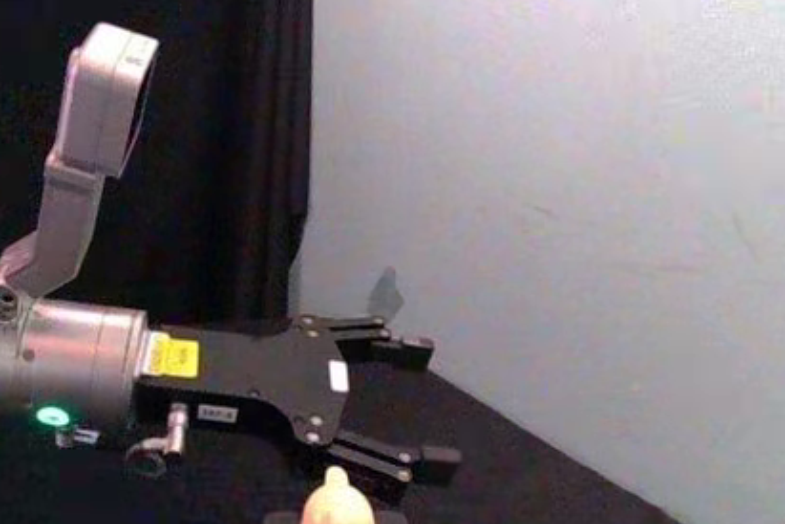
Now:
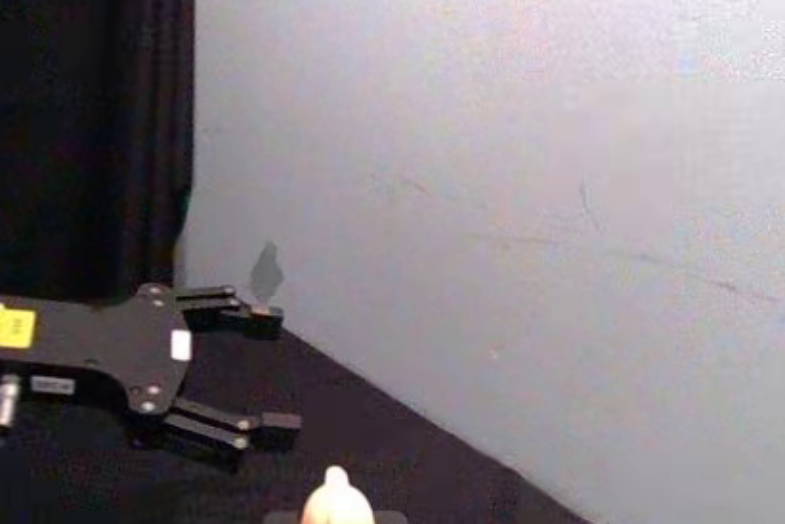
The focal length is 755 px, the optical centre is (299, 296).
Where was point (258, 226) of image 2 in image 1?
[377, 251]
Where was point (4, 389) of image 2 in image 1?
[174, 416]
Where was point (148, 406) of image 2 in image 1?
[312, 437]
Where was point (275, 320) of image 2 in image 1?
[427, 351]
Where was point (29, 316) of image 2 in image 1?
[193, 346]
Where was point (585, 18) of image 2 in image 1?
[740, 40]
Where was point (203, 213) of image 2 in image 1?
[319, 237]
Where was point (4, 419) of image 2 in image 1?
[176, 446]
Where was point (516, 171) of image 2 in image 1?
[660, 198]
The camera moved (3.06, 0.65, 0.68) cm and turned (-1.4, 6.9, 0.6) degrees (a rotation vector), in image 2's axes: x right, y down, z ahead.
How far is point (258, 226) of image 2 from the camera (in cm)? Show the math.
In image 1: (377, 251)
Lens distortion: small
Corrected for the turn = (377, 251) rotated by (1.4, -6.9, -0.6) degrees = (285, 232)
Shift in x = 285 - 258 = 27 px
Pixels from centre = 285 - 299 = -14 px
Depth = (focal length * move right - pixels from centre * move ahead) / shift = (755 * 3.06 - (-14) * 0.68) / 27 = (2310.3 - (-9.52)) / 27 = 2319.82 / 27 = 85.9 cm
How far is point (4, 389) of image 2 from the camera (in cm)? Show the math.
In image 1: (174, 416)
Lens distortion: small
Corrected for the turn = (174, 416) rotated by (1.4, -6.9, -0.6) degrees = (80, 402)
Shift in x = 80 - 4 = 76 px
Pixels from centre = 80 - 299 = -219 px
Depth = (focal length * move right - pixels from centre * move ahead) / shift = (755 * 3.06 - (-219) * 0.68) / 76 = (2310.3 - (-148.92)) / 76 = 2459.22 / 76 = 32.4 cm
